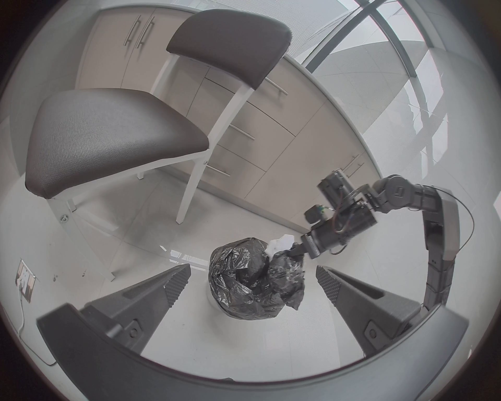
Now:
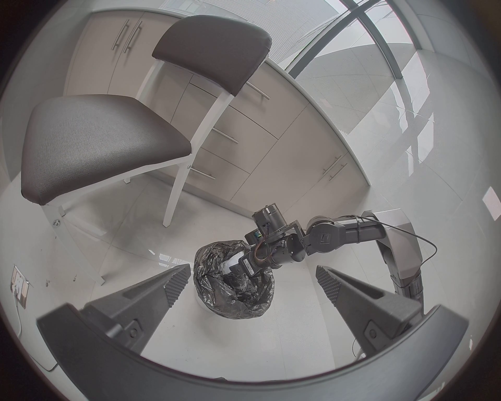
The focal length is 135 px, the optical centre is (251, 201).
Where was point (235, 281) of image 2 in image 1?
[250, 281]
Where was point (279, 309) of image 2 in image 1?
[290, 311]
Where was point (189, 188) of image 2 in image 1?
[204, 185]
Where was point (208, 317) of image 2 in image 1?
[219, 317]
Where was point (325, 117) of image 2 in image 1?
[343, 115]
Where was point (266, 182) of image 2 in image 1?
[282, 180]
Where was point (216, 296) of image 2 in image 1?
[231, 296]
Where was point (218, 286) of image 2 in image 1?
[233, 285]
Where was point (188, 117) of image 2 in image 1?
[203, 112]
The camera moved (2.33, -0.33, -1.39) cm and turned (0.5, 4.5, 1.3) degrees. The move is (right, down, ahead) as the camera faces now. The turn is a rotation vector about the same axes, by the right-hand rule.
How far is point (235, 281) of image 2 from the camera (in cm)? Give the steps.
Same point in image 1: (250, 281)
Lens distortion: too large to triangulate
Depth ≈ 36.2 cm
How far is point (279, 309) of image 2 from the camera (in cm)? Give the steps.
Same point in image 1: (290, 311)
Lens distortion: too large to triangulate
Depth ≈ 61.5 cm
